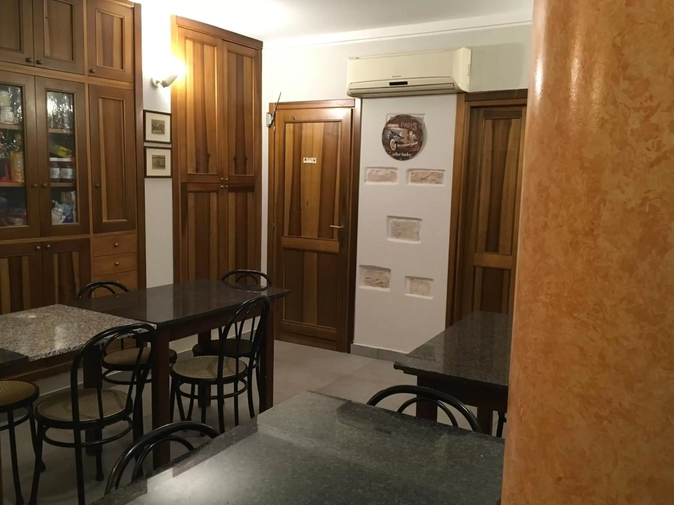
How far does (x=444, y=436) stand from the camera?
1.58m

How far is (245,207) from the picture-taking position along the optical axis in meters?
5.16

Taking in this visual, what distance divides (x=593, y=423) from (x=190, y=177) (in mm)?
4298

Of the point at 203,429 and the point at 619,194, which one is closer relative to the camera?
the point at 619,194

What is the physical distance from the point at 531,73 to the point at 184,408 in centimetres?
351

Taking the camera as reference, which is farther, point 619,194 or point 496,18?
point 496,18

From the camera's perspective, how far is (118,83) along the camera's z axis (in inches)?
156

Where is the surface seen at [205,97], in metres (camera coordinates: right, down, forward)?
(-1.03, -1.22, 4.66)

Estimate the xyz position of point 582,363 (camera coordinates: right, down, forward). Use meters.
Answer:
(0.23, 0.11, 0.56)

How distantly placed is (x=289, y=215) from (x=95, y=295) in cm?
181

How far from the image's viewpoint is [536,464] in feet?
2.05

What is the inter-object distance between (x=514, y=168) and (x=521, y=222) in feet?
12.6

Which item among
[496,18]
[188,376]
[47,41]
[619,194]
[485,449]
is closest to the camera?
[619,194]

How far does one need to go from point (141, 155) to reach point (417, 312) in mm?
2370

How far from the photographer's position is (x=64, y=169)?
12.2 feet

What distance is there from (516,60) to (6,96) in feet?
10.6

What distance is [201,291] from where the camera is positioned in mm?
3346

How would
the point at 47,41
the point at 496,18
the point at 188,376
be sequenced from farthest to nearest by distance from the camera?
the point at 496,18
the point at 47,41
the point at 188,376

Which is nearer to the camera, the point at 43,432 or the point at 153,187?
the point at 43,432

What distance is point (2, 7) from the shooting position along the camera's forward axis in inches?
129

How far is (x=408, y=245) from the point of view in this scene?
15.3 ft

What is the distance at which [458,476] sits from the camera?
1353 mm

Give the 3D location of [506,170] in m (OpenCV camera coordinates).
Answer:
(1.23, -0.59, 4.34)
